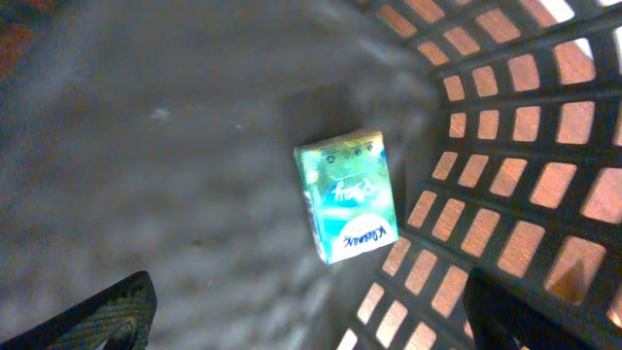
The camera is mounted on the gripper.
> What distance is the green packet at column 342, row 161 from the robot's fingertips?
Roughly 104 mm
